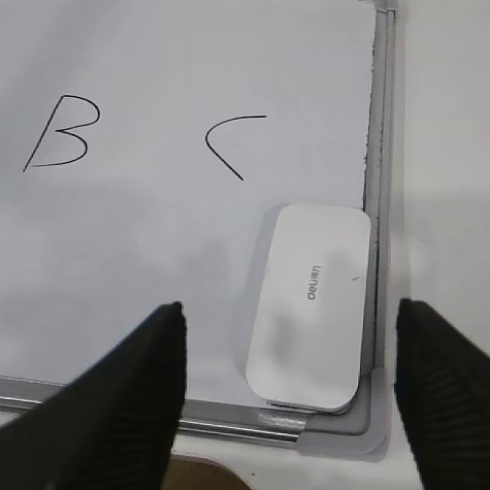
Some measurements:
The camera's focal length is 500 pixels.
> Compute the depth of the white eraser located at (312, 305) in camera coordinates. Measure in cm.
29 cm
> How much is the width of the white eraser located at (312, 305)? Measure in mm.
60 mm
